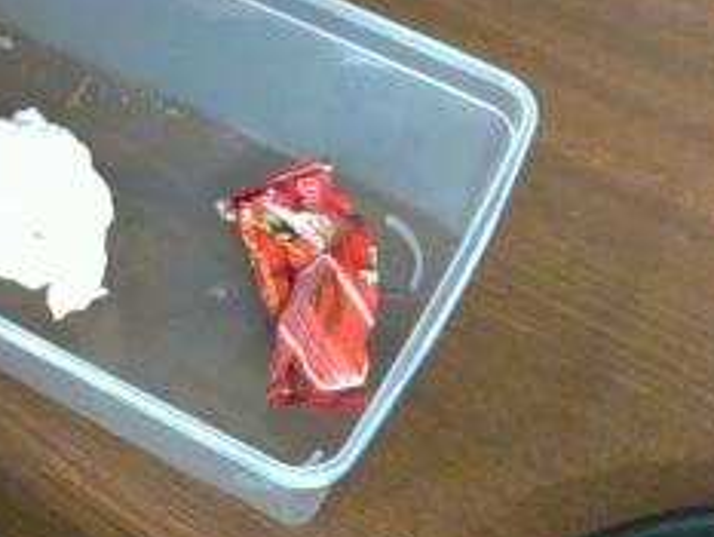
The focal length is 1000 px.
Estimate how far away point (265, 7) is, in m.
0.418
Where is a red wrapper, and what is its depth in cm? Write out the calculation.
Position in the image: (304, 228)
Opposite edges: (263, 301), (376, 274)
Apparent size = √((376 - 263)² + (301 - 274)²) = 116 px
Real size ≈ 5.1 cm
Depth = focal length · real size / apparent size = 1000 · 5.1 / 116 = 44.0 cm
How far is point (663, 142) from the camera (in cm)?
49.1
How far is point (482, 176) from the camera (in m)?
0.413
